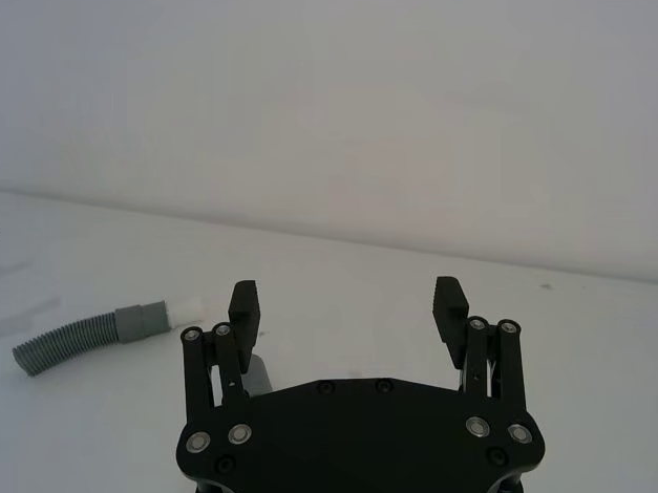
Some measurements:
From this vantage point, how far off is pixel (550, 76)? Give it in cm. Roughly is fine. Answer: 36 cm
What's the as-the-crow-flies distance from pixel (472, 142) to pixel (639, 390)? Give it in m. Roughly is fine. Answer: 0.25 m
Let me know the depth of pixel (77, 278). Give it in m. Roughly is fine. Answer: 0.38 m
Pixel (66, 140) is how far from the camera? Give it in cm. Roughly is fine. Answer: 50 cm
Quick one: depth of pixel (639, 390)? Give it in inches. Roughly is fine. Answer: 12 in
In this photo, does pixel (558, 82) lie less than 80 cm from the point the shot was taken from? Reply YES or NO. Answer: YES
